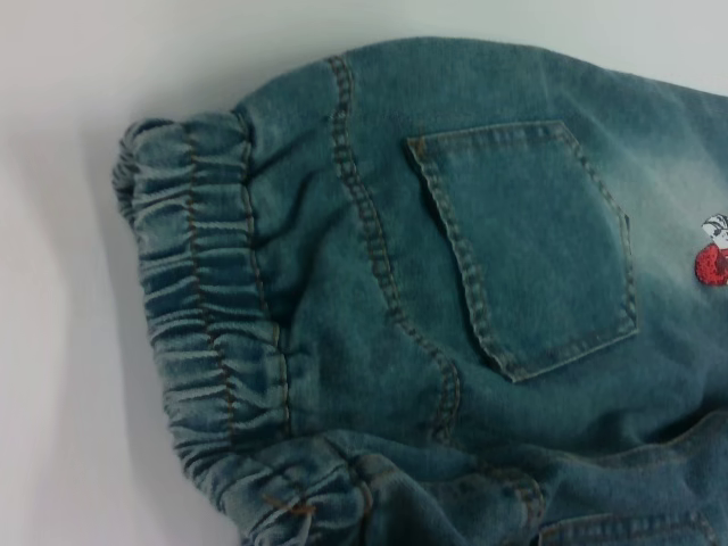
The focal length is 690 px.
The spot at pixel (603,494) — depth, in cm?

26.6 centimetres

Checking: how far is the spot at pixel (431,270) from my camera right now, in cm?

28.0 centimetres

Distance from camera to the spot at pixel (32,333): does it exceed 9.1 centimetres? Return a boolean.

true

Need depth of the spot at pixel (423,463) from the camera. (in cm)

24.4 centimetres

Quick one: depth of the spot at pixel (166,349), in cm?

21.8 centimetres

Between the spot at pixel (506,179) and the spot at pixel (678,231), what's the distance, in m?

0.127 metres

